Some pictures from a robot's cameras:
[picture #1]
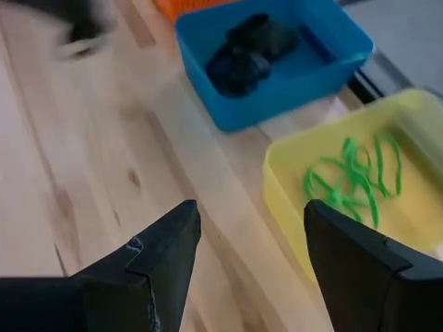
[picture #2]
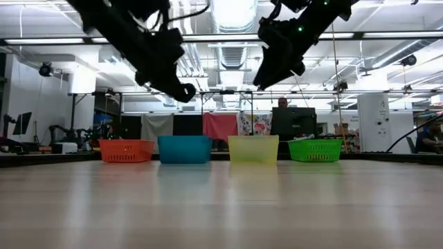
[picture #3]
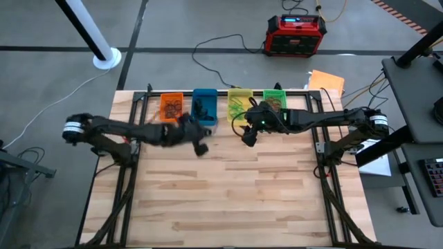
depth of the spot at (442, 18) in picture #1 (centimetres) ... 179
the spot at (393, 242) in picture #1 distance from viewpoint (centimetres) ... 7
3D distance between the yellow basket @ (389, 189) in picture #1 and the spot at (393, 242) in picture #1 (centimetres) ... 26
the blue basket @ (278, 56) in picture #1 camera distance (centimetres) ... 37
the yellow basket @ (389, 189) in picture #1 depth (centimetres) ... 30
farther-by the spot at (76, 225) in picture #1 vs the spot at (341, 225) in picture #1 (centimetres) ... 19
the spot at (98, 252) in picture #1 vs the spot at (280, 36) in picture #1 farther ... spot at (280, 36) in picture #1
